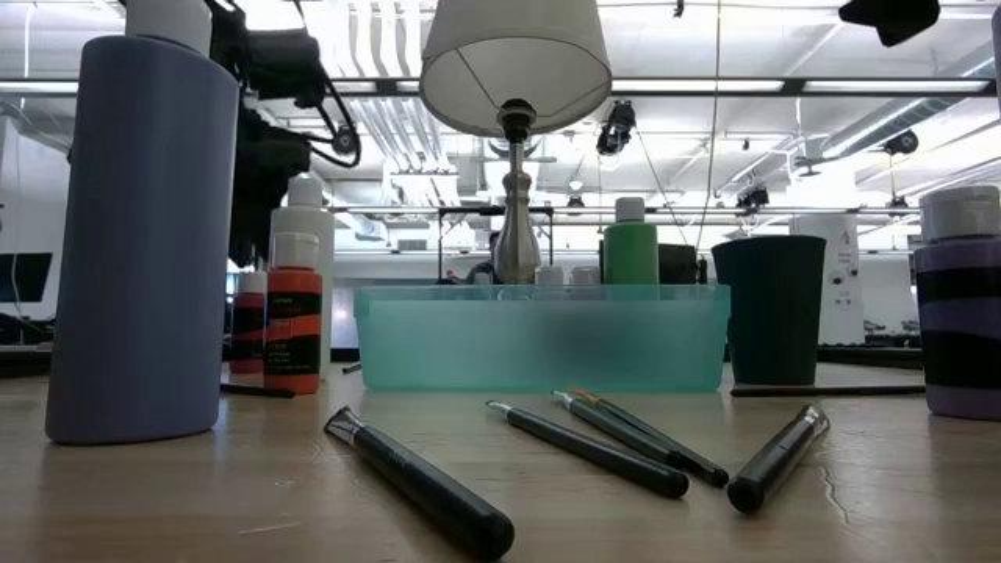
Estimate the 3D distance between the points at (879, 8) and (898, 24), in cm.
2.3
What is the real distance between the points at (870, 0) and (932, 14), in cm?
6.9
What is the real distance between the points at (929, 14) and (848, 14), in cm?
9.0
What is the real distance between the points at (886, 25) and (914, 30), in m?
0.038
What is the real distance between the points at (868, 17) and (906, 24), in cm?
3.9
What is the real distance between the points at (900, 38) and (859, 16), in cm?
7.4
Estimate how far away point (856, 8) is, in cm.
41.5
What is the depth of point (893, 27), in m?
0.430
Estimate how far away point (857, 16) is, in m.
0.415
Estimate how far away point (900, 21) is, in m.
0.421
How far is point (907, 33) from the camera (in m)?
0.445
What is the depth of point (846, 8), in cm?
41.5
